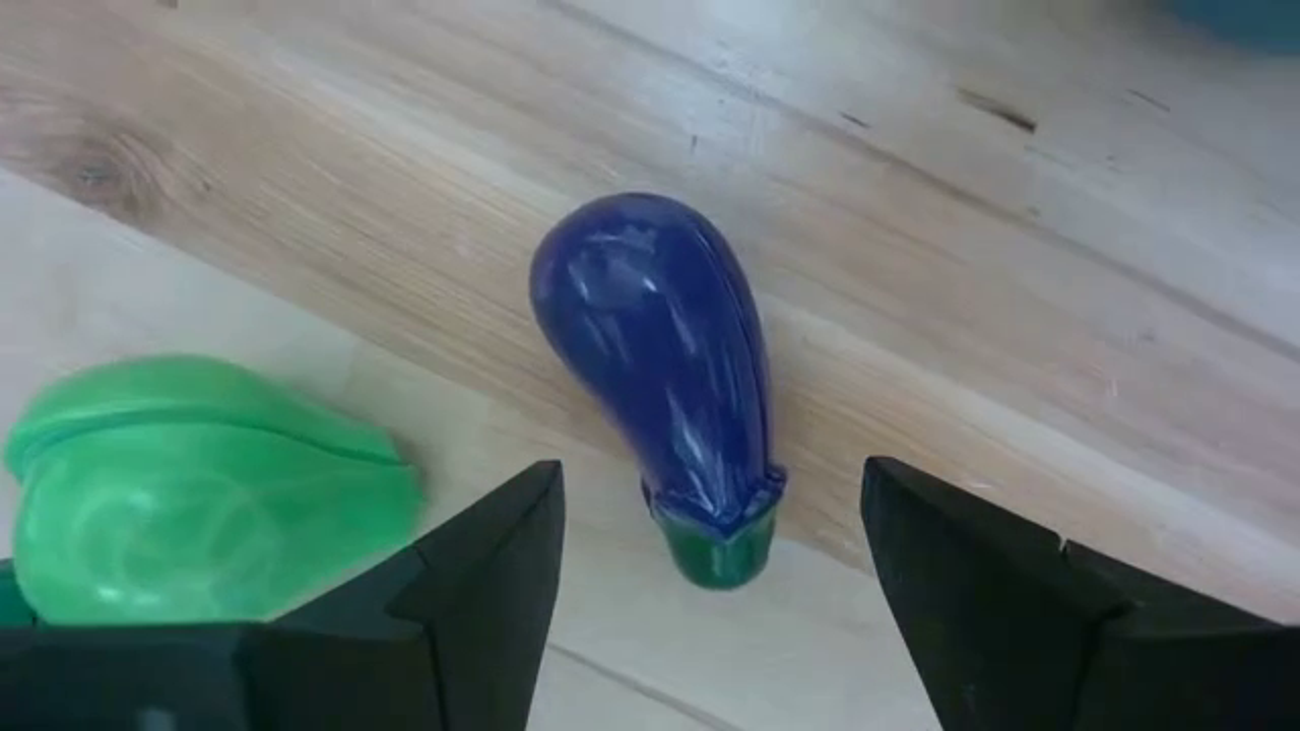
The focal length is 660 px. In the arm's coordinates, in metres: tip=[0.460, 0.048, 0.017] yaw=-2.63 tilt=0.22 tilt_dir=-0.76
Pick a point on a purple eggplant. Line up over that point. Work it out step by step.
Purple eggplant: pixel (661, 374)
Where the gripper would land: (715, 482)
Error right in the picture ≈ -0.009 m
Error up in the picture ≈ 0.018 m
Picture right, in the arm's axes = (cos(yaw), sin(yaw)) = (cos(-2.63), sin(-2.63)) = (-0.872, -0.490)
Picture up, in the arm's axes = (-sin(yaw), cos(yaw)) = (0.490, -0.872)
Move = error right × picture right + error up × picture up = -0.009 × (-0.872, -0.490) + 0.018 × (0.490, -0.872) = (0.017, -0.011) m
Target = tip + move = (0.460, 0.048) + (0.017, -0.011) = (0.477, 0.037) m
Length of the move = √(0.017² + (-0.011)²) = 0.02025 m
Lined up before moving (within 0.02 m)? 0.02025 ≥ 0.02, so no
